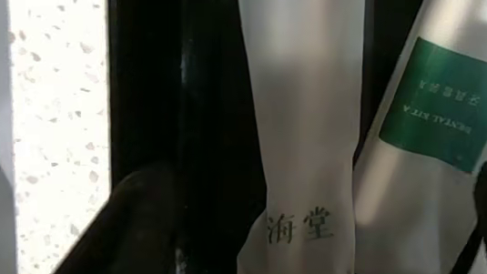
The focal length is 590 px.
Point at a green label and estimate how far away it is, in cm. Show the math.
Position in the image: (451, 107)
Opposite edges: (428, 156), (468, 57)
Size in the image = sqrt((468 - 428)^2 + (156 - 57)^2) = 107 px
Actual size ≈ 2.7 cm
Distance from the camera = focal length * actual size / size in the image = 590 * 2.7 / 107 = 14.9 cm
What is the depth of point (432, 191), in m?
0.16
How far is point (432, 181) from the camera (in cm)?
16.0
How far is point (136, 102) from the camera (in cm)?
16.1
